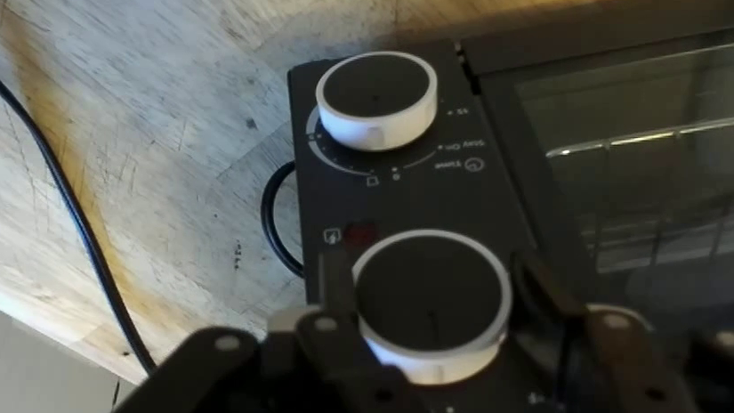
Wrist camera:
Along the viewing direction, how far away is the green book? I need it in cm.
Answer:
Not in the image.
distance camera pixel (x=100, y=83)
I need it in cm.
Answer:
Around 29.3 centimetres.
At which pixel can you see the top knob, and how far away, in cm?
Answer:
(x=432, y=292), 16.3 centimetres
